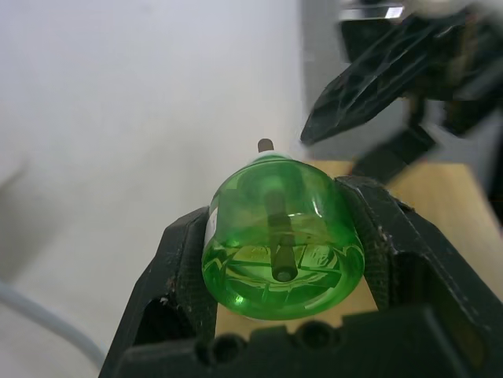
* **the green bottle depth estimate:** 8.0 cm
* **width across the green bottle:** 4.7 cm
